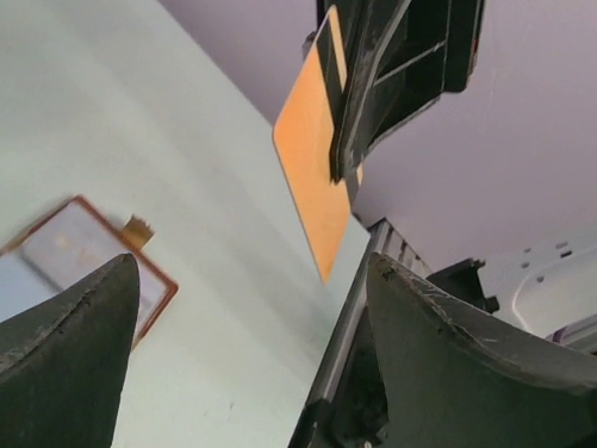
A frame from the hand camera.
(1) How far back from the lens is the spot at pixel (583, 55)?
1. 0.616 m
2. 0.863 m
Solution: 1
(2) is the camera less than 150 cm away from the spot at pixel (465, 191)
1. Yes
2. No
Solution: 1
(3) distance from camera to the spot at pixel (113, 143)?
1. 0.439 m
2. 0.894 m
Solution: 1
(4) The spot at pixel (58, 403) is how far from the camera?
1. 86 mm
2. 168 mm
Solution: 1
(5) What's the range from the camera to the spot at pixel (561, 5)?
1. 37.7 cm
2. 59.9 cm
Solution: 2
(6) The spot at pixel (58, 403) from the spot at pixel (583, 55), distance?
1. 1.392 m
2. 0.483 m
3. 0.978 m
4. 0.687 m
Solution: 4
